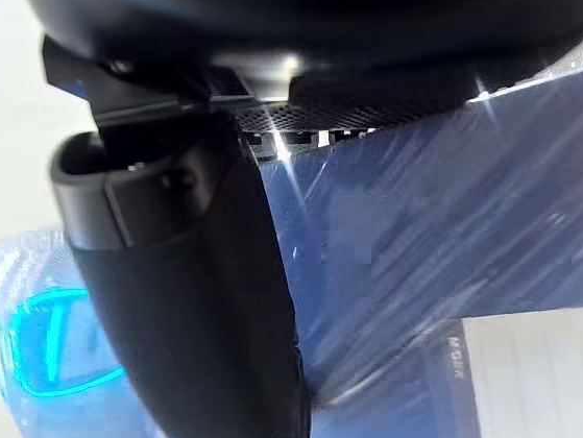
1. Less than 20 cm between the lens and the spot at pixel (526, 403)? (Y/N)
Y
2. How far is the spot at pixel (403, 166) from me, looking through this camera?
Around 11.7 cm.
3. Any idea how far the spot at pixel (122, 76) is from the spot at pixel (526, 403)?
Around 16.3 cm.
